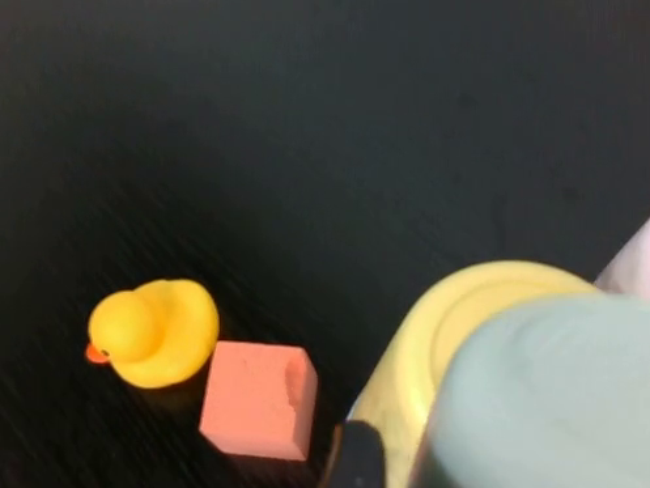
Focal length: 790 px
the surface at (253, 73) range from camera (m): 0.395
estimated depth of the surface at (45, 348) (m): 0.335
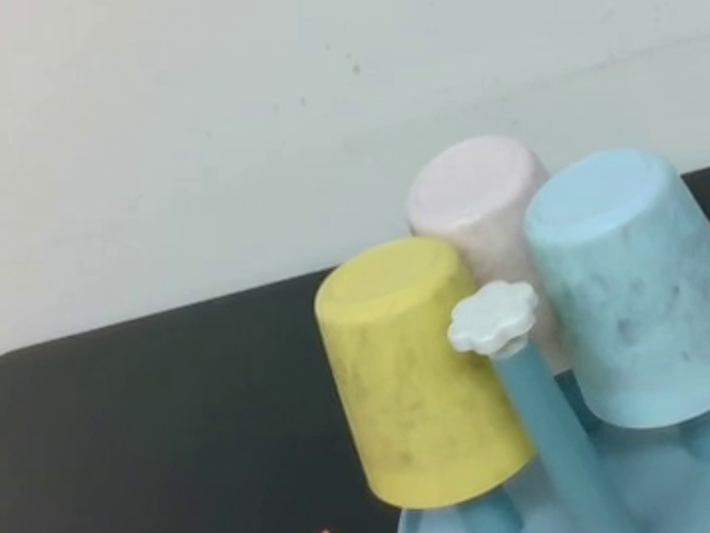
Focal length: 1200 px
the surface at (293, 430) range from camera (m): 0.610
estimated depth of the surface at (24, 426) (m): 0.753
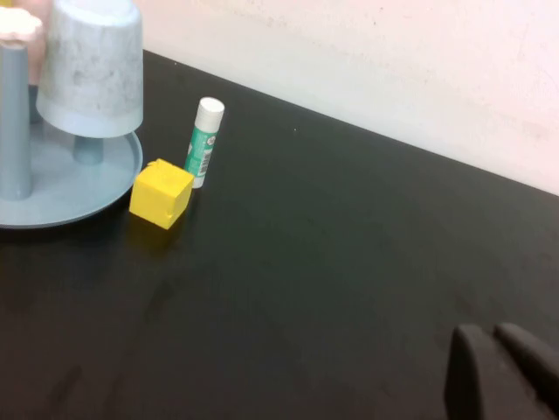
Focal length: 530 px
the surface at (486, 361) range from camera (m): 0.095
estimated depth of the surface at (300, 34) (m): 0.539
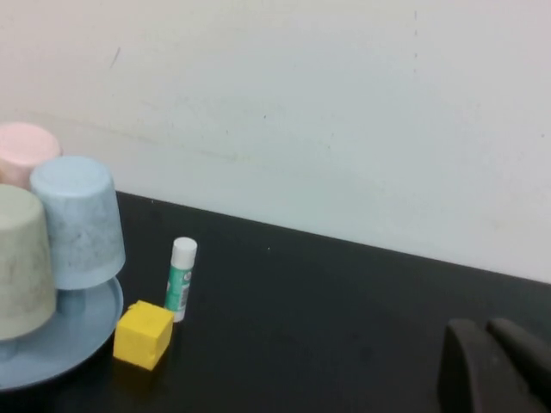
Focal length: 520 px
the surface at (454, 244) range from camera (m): 0.621
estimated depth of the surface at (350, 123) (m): 0.554
